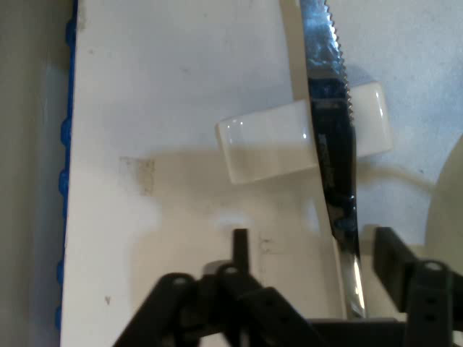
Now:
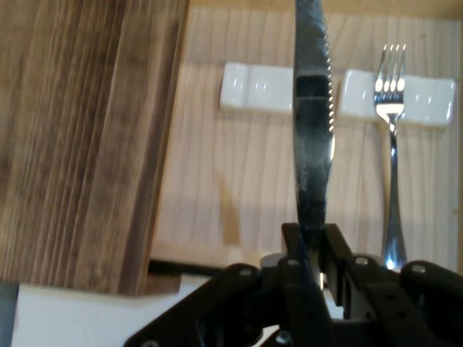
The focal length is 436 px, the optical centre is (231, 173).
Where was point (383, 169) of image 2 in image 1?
out of view
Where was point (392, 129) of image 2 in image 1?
out of view
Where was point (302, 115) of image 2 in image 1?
moved
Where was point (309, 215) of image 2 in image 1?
moved
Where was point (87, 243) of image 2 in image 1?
out of view
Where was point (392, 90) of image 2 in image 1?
out of view
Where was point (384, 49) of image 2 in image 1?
out of view
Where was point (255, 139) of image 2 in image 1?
out of view
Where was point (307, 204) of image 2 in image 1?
moved
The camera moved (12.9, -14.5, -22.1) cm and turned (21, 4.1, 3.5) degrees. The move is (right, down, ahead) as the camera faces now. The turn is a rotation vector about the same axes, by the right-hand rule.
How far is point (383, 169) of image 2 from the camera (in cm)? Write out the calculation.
In image 1: out of view, so can't triangulate
Depth by eye: about 42.9 cm
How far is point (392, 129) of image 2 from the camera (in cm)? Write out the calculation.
In image 1: out of view, so can't triangulate
Depth by eye: about 42.6 cm
